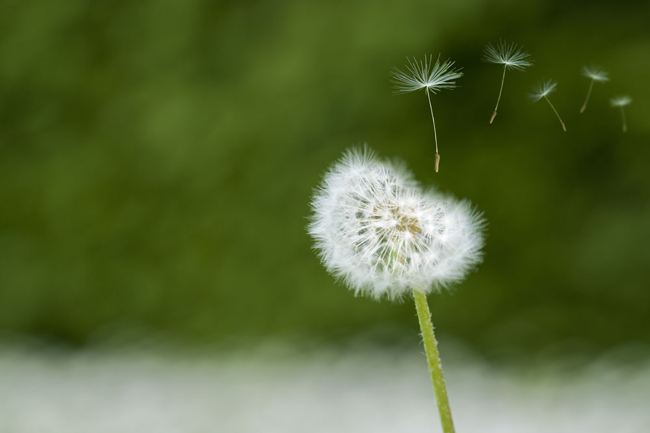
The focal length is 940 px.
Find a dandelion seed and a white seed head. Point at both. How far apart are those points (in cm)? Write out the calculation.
Dandelion seed: at (426, 82), depth ≈ 19.4 cm
White seed head: at (391, 229), depth ≈ 19.0 cm
Offset across the image ≈ 3.1 cm
Depth offset = 19.4 − 19.0 = 0.4 cm
Straight-line distance = √(offset across the image² + depth offset²) = √(3.1² + 0.4²) = 3.1 cm
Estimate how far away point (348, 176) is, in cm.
21.1
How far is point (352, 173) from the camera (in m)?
0.215
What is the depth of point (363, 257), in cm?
20.0
